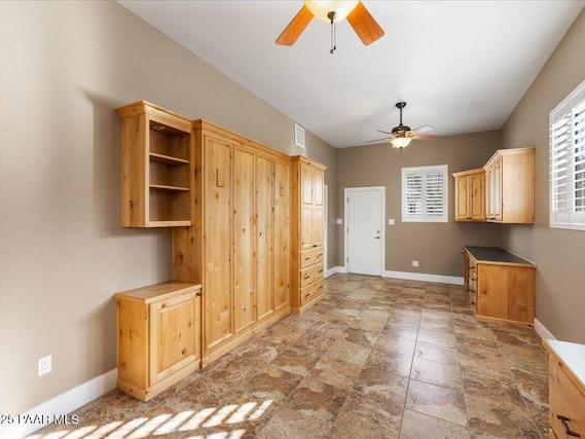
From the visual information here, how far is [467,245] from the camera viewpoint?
551 centimetres

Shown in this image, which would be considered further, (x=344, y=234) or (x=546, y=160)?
(x=344, y=234)

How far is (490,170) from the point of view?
14.1 feet

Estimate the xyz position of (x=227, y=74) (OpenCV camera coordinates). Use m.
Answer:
(-0.80, -1.82, 3.47)

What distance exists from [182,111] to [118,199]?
1143 millimetres

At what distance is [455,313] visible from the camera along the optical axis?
12.9 ft

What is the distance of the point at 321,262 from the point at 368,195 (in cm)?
261

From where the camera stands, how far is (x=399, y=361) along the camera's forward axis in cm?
263

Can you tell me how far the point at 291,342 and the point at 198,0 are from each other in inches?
134

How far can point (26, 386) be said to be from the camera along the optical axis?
6.12ft

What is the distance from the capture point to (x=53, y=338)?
199 cm

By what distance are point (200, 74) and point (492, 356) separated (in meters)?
4.34

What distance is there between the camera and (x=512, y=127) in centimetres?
439

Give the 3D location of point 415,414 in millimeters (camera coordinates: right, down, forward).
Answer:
(883, 1392, 1896)

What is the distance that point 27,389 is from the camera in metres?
1.87

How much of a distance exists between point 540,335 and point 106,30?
17.6 feet

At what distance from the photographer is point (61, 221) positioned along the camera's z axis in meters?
2.02

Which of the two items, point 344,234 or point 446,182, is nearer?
point 446,182

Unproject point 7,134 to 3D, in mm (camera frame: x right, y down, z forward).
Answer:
(-1775, -534, 1792)

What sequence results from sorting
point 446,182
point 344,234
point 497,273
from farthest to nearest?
point 344,234 → point 446,182 → point 497,273

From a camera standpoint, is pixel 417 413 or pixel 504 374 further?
pixel 504 374

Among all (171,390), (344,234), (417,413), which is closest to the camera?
(417,413)

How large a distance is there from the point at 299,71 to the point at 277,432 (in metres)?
3.58
